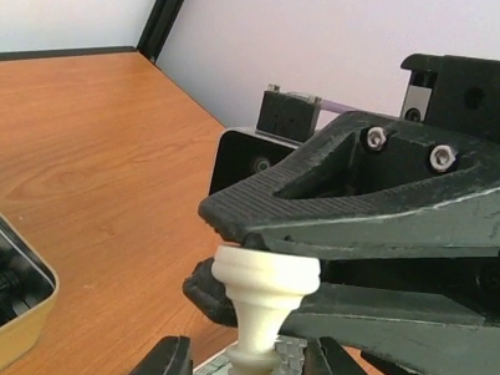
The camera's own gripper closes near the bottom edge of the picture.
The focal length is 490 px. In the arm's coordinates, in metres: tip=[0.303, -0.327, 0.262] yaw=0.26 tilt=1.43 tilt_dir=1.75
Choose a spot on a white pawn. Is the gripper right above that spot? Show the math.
White pawn: at (266, 284)
Where the gripper would land: (249, 370)
Error right in the image ≈ -0.007 m (measured in the arm's xy plane; from this camera angle, the point appears right of the landing spot)
Error up in the image ≈ 0.003 m
Image right, in the arm's axes = (cos(yaw), sin(yaw)) = (cos(0.26), sin(0.26)) = (0.966, 0.257)
Image up, in the arm's axes = (-sin(yaw), cos(yaw)) = (-0.257, 0.966)
Move = error right × image right + error up × image up = -0.007 × (0.966, 0.257) + 0.003 × (-0.257, 0.966) = (-0.008, 0.001) m
Target = tip + move = (0.303, -0.327) + (-0.008, 0.001) = (0.295, -0.326) m
Distance to move = √((-0.008)² + 0.001²) = 0.008 m
Lined up (within 0.02 m)? 0.008 < 0.02, so yes
